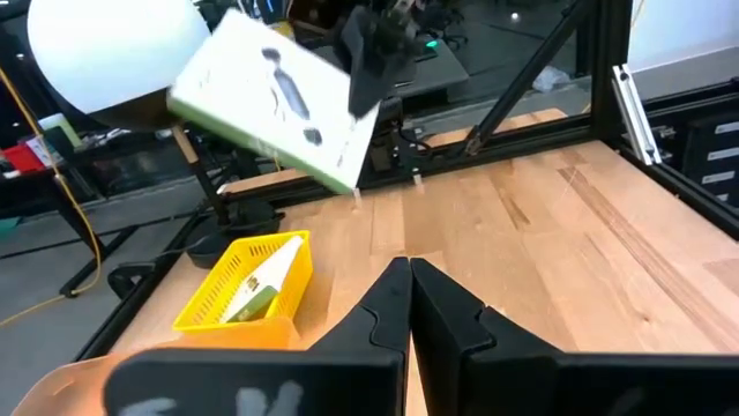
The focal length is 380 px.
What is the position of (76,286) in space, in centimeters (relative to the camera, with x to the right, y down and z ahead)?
(-199.0, 49.8, 248.2)

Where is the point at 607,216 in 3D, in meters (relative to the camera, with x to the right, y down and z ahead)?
(0.279, 0.006, 0.440)

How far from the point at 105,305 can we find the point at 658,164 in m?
2.658

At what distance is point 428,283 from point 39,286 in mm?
3508

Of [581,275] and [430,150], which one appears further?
[430,150]

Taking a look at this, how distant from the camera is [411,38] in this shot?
286mm

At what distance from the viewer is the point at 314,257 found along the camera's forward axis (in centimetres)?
52.4

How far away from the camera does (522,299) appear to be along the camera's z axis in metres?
0.369

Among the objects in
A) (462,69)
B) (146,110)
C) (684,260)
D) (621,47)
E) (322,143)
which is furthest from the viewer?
(462,69)

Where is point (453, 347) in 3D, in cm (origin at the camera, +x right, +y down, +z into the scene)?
(1.5, 2.5, 6.9)

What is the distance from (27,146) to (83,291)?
96.7 centimetres

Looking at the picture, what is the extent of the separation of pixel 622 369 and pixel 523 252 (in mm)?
419

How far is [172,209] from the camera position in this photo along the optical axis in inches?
123.05

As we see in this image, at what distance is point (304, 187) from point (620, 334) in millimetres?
528

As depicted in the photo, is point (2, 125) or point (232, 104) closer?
point (232, 104)

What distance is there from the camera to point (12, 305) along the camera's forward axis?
2.469m

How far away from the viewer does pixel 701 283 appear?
33.2cm

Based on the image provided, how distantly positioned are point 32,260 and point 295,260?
3761 millimetres

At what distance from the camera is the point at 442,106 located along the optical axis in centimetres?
93.5

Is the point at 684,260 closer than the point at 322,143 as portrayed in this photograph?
No

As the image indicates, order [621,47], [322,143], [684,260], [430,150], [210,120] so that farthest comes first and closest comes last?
[430,150] → [621,47] → [684,260] → [322,143] → [210,120]

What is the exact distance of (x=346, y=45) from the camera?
0.297 m

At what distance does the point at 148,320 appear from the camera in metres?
0.497
